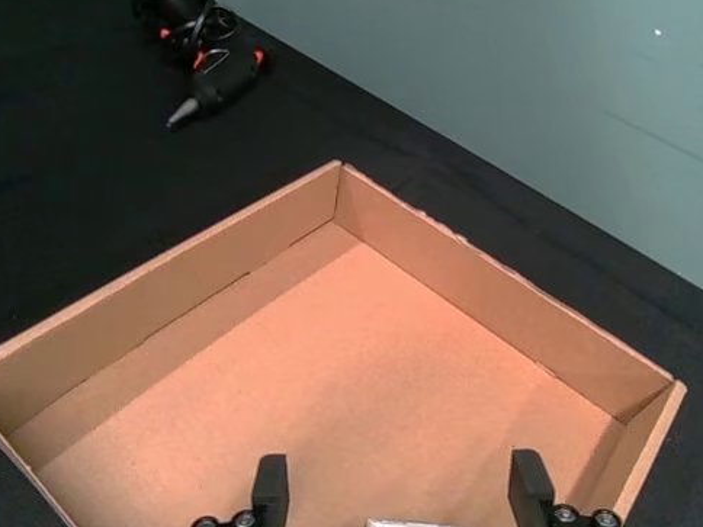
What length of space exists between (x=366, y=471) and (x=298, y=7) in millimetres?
766

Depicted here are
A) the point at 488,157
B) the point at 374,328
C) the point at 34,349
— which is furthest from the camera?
the point at 488,157

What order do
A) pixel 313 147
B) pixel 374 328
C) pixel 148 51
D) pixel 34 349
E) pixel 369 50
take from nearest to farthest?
pixel 34 349 → pixel 374 328 → pixel 313 147 → pixel 148 51 → pixel 369 50

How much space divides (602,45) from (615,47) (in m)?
0.013

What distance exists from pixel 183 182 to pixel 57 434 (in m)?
0.167

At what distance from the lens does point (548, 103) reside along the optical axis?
0.642 metres

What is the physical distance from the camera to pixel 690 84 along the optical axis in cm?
53.5

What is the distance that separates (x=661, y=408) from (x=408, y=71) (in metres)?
0.614

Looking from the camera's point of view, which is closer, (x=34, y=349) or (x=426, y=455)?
(x=34, y=349)

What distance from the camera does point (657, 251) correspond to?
634 mm

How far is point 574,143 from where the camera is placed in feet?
2.107

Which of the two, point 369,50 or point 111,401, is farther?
point 369,50

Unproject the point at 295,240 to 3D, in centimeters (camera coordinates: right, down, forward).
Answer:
(-3.0, -1.3, 31.4)

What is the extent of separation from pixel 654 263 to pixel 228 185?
26.7 centimetres

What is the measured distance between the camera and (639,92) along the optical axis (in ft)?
1.866

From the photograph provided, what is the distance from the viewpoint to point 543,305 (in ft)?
0.873

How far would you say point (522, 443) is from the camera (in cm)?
25.0

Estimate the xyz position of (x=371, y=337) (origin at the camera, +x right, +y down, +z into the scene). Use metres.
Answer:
(0.010, 0.036, 0.278)

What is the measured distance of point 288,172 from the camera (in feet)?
1.188

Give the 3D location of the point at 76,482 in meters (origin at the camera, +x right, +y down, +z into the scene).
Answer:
(-0.102, 0.081, 0.210)

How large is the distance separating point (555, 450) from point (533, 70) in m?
0.501

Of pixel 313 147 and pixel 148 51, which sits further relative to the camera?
pixel 148 51

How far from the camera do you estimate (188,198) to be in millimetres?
332
